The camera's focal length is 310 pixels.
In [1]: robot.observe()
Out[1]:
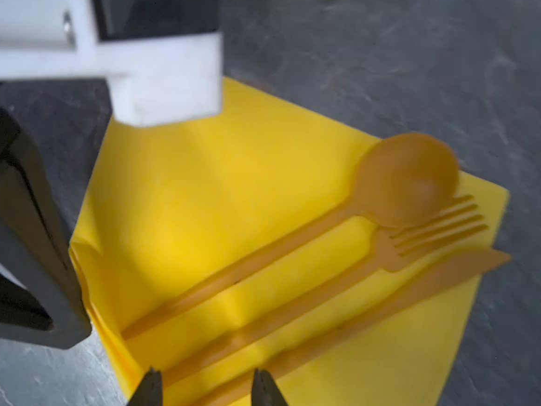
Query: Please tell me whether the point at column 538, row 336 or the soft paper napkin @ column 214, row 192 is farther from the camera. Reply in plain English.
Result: Probably the point at column 538, row 336.
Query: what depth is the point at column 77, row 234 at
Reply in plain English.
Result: That's 14.3 cm.
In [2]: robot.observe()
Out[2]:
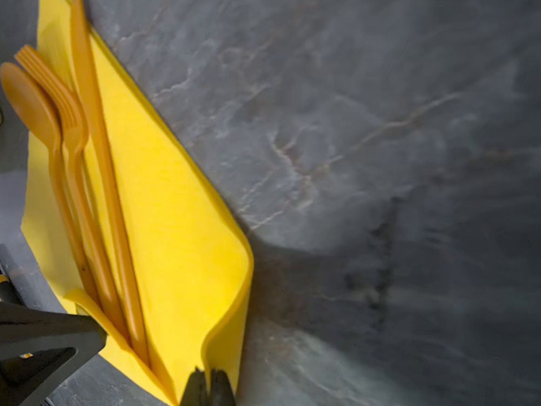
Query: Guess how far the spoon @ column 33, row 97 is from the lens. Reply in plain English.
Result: I'd estimate 13.8 cm.
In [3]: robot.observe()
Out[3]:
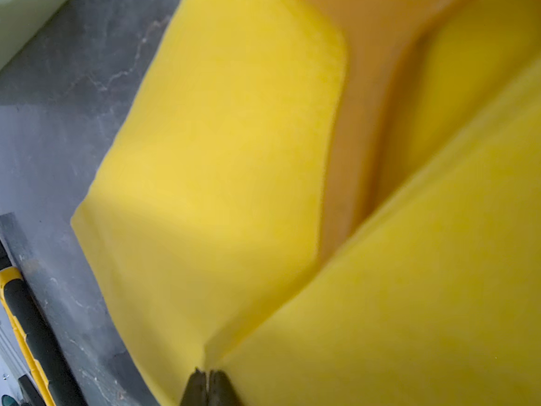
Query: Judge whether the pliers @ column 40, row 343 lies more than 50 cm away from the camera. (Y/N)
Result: N
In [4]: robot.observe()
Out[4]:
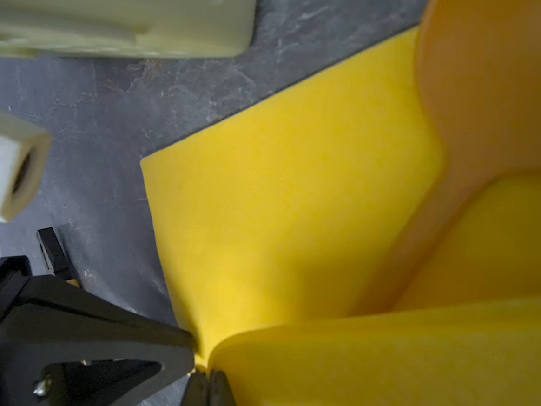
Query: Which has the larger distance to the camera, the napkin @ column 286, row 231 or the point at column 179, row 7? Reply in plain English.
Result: The napkin @ column 286, row 231.
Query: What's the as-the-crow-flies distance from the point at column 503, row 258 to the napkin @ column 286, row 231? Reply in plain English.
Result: About 5.3 cm, straight-line.
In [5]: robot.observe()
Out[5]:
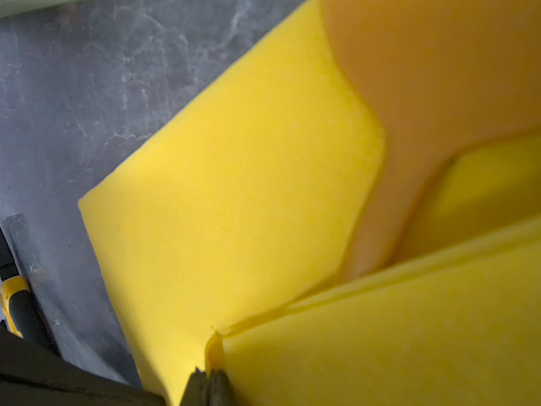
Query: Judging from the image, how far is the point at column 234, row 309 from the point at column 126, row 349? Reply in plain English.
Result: Around 8.3 cm, point to point.
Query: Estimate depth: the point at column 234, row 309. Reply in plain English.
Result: 8.6 cm, roughly.
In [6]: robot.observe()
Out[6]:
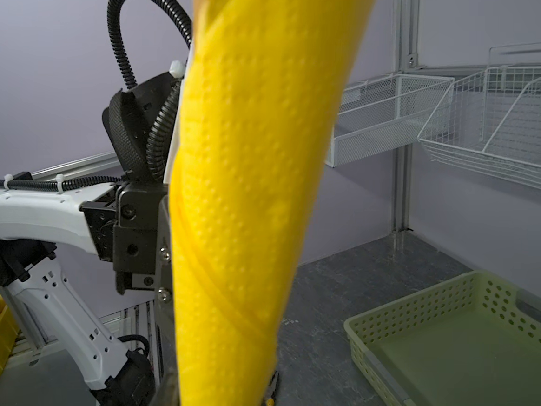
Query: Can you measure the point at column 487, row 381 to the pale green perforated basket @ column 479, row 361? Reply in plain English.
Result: The distance is about 3.2 cm.
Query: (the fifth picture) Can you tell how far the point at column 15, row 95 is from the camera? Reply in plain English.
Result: I'd estimate 15.0 cm.
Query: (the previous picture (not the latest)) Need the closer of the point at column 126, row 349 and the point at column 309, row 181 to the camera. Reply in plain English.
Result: The point at column 309, row 181 is the nearer one.
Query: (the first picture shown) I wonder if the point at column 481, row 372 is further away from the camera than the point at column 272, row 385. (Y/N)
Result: Y
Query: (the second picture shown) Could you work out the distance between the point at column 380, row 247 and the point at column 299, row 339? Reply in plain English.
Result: Around 4.2 cm.
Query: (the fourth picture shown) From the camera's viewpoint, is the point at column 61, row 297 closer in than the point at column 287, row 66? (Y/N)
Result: N
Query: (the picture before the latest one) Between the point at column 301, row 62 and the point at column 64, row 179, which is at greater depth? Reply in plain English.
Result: My answer is the point at column 64, row 179.
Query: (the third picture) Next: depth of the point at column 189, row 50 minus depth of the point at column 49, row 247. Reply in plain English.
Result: Around -9.5 cm, I think.
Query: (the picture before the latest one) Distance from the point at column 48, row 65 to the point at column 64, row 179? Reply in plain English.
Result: It's about 4.8 cm.
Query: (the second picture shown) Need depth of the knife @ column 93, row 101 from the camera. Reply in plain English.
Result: Maybe 12.4 cm.
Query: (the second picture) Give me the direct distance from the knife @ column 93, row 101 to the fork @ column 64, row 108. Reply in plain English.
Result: Close to 3.1 cm.
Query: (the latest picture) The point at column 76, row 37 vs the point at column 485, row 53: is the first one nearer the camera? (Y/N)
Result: Y
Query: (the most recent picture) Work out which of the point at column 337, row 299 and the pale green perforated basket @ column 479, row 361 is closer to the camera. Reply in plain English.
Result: Going with the pale green perforated basket @ column 479, row 361.
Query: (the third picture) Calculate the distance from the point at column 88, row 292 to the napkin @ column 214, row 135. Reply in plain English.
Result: The distance is about 12.3 cm.
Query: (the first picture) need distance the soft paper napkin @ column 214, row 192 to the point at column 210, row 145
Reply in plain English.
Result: approx 2.3 cm
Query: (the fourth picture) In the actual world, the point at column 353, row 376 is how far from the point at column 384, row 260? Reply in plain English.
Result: 3.3 cm or so.
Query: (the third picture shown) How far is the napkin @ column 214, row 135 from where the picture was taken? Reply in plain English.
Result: About 6.8 cm from the camera.
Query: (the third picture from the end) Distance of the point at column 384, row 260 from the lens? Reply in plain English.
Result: Maybe 9.3 cm.
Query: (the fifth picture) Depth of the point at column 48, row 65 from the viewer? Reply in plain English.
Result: The depth is 12.3 cm.
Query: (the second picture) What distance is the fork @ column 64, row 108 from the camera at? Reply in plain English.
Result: It's 14.0 cm away.
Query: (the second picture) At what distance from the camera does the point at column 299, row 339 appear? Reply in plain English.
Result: Looks like 10.5 cm.
